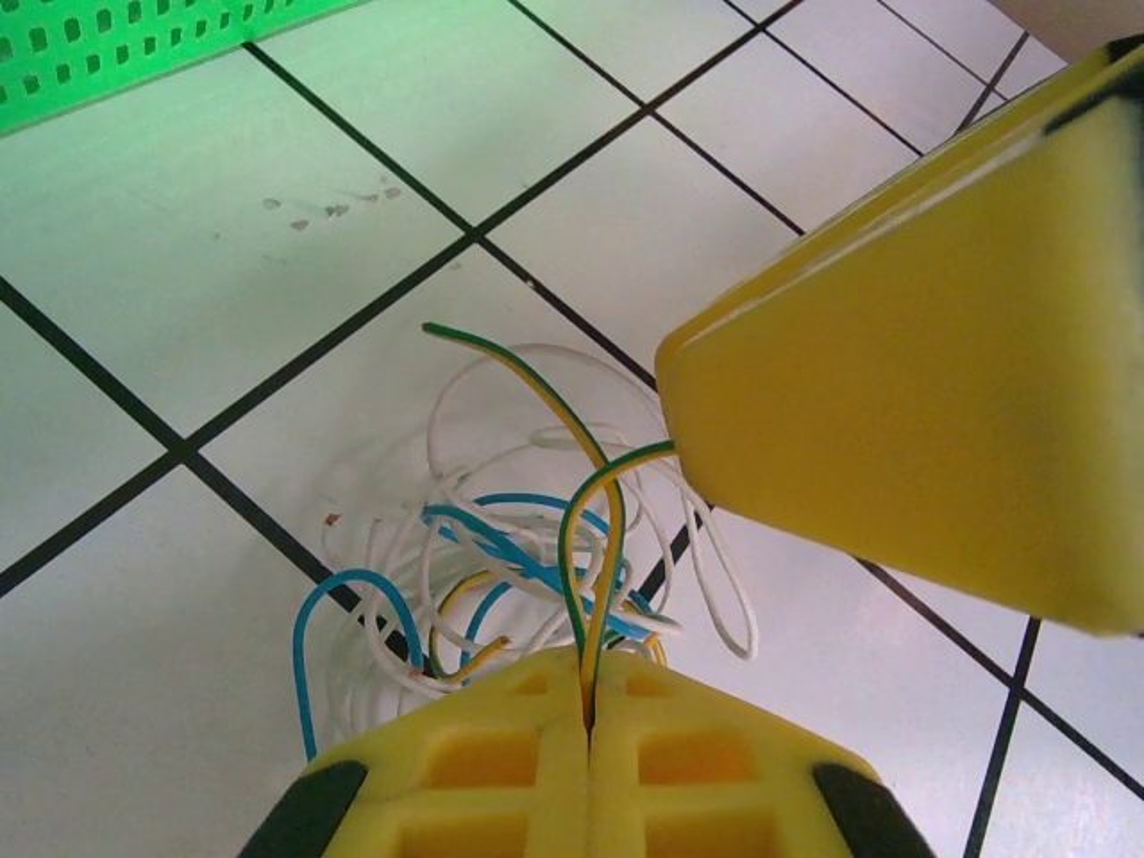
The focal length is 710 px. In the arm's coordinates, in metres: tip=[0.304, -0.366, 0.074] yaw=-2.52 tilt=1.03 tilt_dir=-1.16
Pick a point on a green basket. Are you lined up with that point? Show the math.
Green basket: pixel (68, 52)
Going straight down, the gripper lands at: (477, 745)
Gap right in the picture: about -0.113 m
Gap up in the picture: about 0.140 m
Picture right, in the arm's axes = (cos(yaw), sin(yaw)) = (cos(-2.52), sin(-2.52)) = (-0.813, -0.582)
Picture up, in the arm's axes = (-sin(yaw), cos(yaw)) = (0.582, -0.813)
Move = gap right * picture right + gap up * picture up = -0.113 * (-0.813, -0.582) + 0.140 * (0.582, -0.813) = (0.173, -0.048) m
New position = tip + move = (0.304, -0.366) + (0.173, -0.048) = (0.477, -0.414) m
Distance to move = sqrt(0.173^2 + (-0.048)^2) = 0.180 m
Lined up (within 0.02 m)? 0.180 >= 0.02, so no
